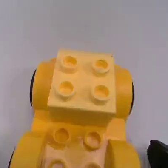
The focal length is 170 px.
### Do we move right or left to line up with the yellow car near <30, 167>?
left

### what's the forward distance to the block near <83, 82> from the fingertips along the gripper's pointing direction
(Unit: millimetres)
6 millimetres

